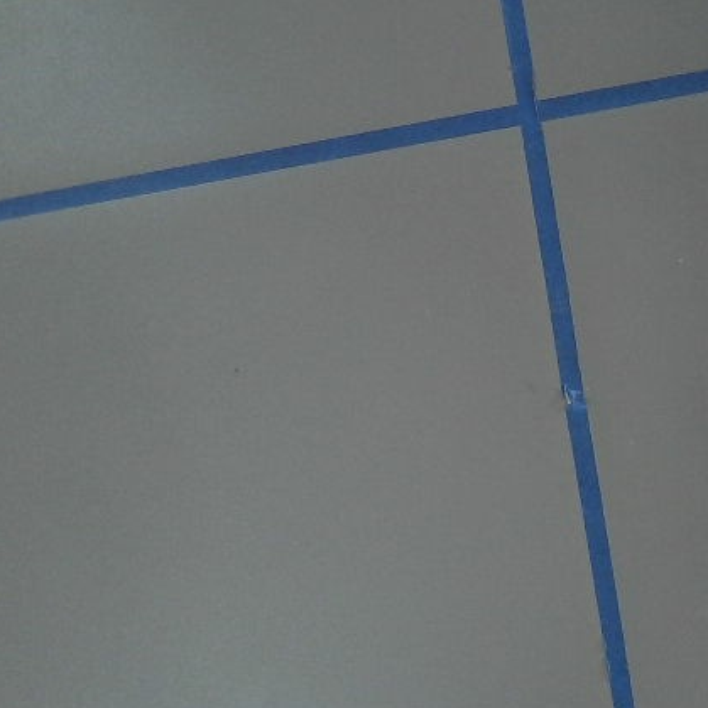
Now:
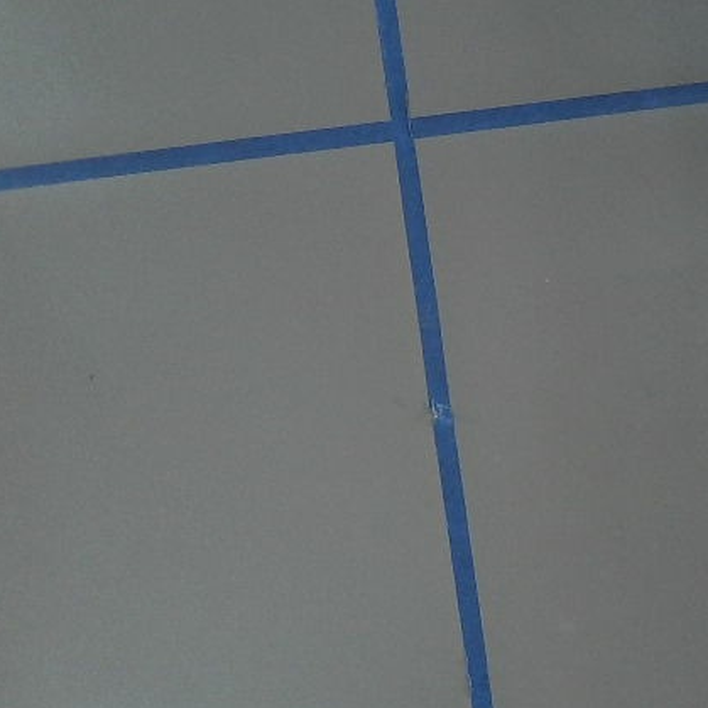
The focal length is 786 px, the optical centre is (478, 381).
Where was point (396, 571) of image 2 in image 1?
[532, 557]
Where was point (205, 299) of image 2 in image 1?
[339, 292]
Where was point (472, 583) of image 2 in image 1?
[609, 569]
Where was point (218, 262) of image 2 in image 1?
[351, 255]
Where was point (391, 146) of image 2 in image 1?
[517, 130]
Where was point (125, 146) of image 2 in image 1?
[259, 144]
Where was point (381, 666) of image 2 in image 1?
[519, 650]
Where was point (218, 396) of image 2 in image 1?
[355, 386]
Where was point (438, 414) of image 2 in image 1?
[571, 400]
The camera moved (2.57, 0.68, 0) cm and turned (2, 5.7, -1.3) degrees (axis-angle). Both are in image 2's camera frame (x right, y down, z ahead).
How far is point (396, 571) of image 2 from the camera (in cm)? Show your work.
Same point in image 1: (532, 557)
Lens distortion: small
With the camera's turn undone = (532, 557) rotated by (-2, -5.7, 1.3) degrees = (449, 586)
Parallax in x = 449 - 396 = 53 px
Pixels from centre = 449 - 478 = -29 px
Depth = (focal length * move right - pixels from centre * move ahead) / parallax = (786 * 2.57 - (-29) * 0) / 53 = (2020.02 - 0) / 53 = 2020.02 / 53 = 38.1 cm
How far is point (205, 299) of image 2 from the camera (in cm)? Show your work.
Same point in image 1: (339, 292)
Lens distortion: small
With the camera's turn undone = (339, 292) rotated by (-2, -5.7, 1.3) degrees = (259, 314)
Parallax in x = 259 - 205 = 54 px
Pixels from centre = 259 - 478 = -219 px
Depth = (focal length * move right - pixels from centre * move ahead) / parallax = (786 * 2.57 - (-219) * 0) / 54 = (2020.02 - 0) / 54 = 2020.02 / 54 = 37.4 cm
